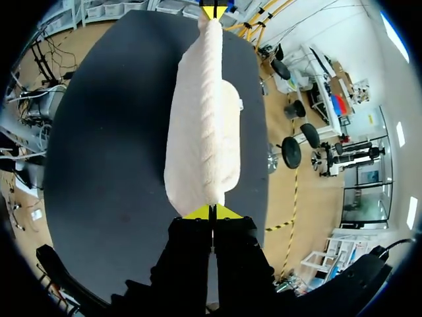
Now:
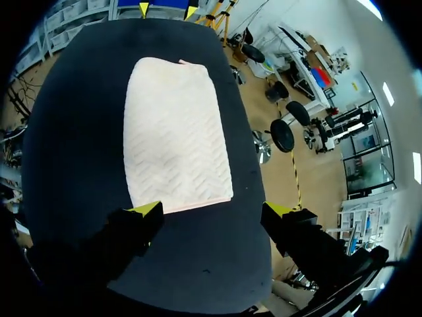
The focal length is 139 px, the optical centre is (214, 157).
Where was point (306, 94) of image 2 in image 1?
[322, 117]
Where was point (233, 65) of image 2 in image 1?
[260, 75]
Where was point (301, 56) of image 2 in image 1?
[325, 81]
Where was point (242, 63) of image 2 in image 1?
[269, 75]
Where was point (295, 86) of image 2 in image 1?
[313, 107]
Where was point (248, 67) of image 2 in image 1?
[273, 81]
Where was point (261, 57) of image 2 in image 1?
[287, 75]
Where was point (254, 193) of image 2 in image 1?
[260, 195]
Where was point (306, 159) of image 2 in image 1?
[308, 179]
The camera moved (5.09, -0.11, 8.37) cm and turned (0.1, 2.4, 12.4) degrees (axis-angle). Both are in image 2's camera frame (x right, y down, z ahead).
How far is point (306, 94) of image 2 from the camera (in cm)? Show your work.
Match in image 1: (322, 117)
Lens distortion: too large to triangulate
Depth by eye ≈ 243.7 cm
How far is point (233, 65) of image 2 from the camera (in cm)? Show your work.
Match in image 1: (260, 75)
Lens distortion: too large to triangulate
Depth by eye ≈ 158.6 cm
